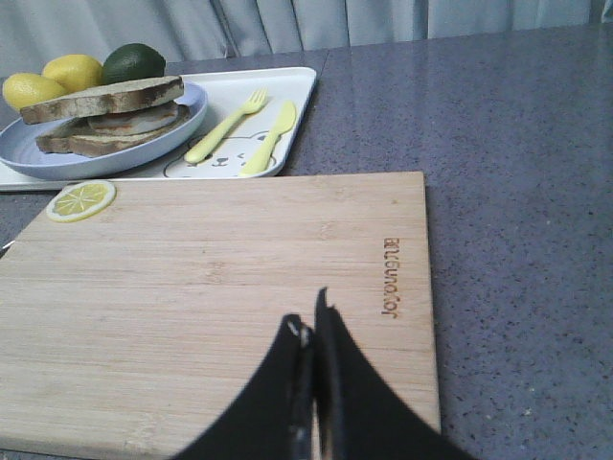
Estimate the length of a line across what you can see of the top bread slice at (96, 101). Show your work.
Actual span ≈ 16.5 cm
Endpoints: (21, 114), (183, 86)
Span in pixels = sqrt((183 - 21)^2 + (114 - 86)^2) = 164 px
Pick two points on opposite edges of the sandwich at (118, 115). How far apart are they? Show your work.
Actual span ≈ 15.2 cm
Endpoints: (36, 138), (173, 100)
Span in pixels = sqrt((173 - 36)^2 + (138 - 100)^2) = 142 px
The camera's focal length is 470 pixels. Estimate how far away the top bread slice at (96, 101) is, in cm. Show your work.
Depth = focal length * actual span / span in pixels = 470 * 16.5 / 164 = 47.3 cm
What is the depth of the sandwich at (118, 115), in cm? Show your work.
Depth = focal length * actual span / span in pixels = 470 * 15.2 / 142 = 50.3 cm
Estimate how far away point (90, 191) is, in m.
0.421
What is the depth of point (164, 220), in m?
0.375
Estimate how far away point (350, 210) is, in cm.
35.2
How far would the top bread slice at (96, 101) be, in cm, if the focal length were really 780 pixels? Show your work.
Depth = focal length * actual span / span in pixels = 780 * 16.5 / 164 = 78.5 cm
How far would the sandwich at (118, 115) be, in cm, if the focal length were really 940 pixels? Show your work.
Depth = focal length * actual span / span in pixels = 940 * 15.2 / 142 = 100.6 cm
